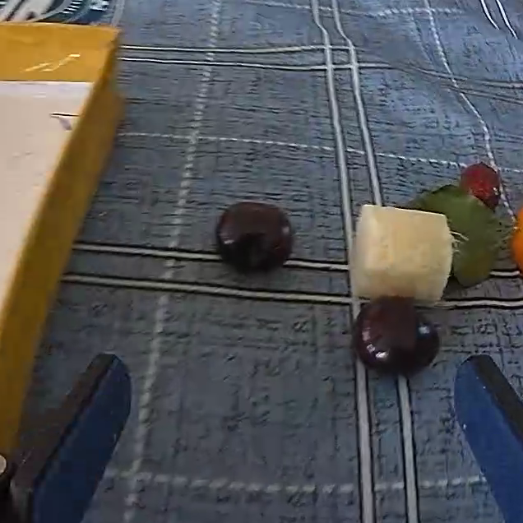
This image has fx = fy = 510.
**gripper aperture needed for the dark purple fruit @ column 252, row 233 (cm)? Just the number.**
3

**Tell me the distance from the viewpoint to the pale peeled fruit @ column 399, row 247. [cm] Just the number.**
17

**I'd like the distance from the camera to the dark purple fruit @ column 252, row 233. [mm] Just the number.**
179

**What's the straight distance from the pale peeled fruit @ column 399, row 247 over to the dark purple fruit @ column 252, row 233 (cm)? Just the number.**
5

